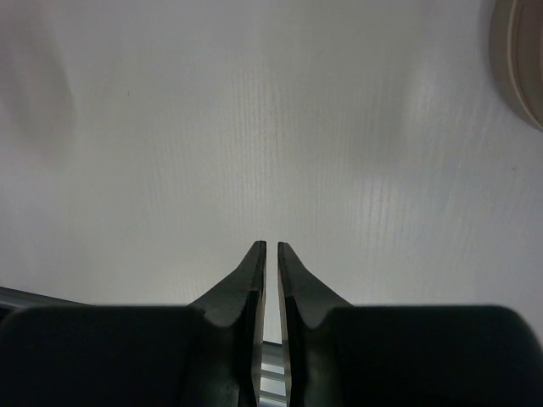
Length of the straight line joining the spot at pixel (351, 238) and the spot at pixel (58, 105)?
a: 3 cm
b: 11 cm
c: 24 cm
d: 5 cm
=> c
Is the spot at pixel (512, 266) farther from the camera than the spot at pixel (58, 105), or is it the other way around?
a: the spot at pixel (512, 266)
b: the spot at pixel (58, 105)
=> b
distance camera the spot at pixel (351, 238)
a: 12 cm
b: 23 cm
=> b
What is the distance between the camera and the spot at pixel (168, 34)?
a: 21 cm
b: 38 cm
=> a
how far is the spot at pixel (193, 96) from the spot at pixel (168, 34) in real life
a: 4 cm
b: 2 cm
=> a
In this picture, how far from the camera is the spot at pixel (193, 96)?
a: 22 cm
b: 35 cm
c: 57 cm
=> a
